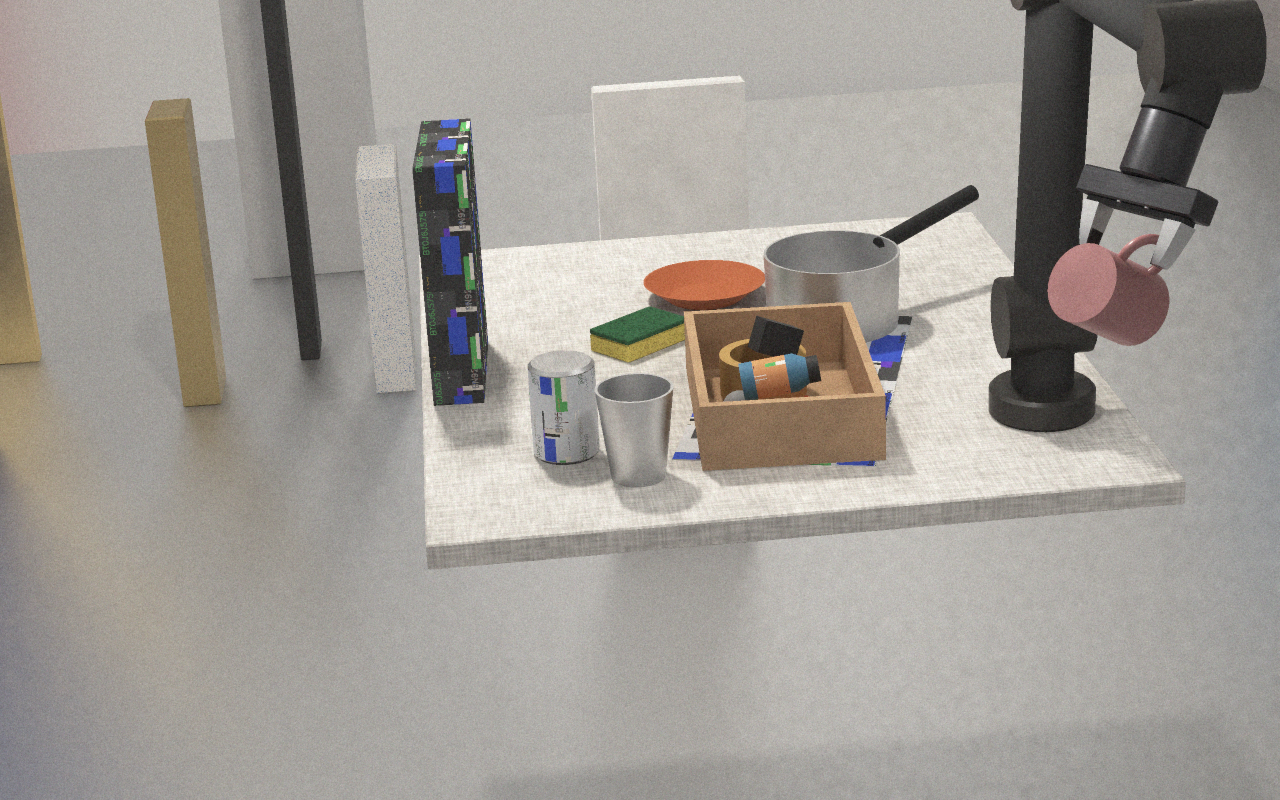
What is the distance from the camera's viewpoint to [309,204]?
221.52 inches

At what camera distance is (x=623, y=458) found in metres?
2.39

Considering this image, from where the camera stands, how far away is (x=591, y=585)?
4.02m

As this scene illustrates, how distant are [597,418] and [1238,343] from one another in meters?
2.83

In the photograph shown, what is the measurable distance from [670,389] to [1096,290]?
1.587 feet

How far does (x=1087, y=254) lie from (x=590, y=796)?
1.52 meters

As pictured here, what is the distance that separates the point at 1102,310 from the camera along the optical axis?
6.955ft

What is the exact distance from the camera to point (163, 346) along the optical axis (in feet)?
17.29

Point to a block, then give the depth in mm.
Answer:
(774, 337), 2540 mm

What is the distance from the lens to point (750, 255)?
3101 millimetres

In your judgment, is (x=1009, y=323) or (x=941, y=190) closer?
(x=1009, y=323)

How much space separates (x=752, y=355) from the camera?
2.64 metres

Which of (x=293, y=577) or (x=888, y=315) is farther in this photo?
(x=293, y=577)

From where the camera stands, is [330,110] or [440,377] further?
[330,110]

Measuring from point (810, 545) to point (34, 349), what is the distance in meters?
2.06

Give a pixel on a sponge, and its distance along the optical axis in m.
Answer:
[638, 334], 2.753 m

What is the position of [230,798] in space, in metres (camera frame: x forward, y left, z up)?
(3.418, 0.624, -0.607)

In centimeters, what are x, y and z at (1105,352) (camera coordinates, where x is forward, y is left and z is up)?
(494.4, -102.6, 10.5)

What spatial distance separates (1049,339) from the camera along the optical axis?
2460mm
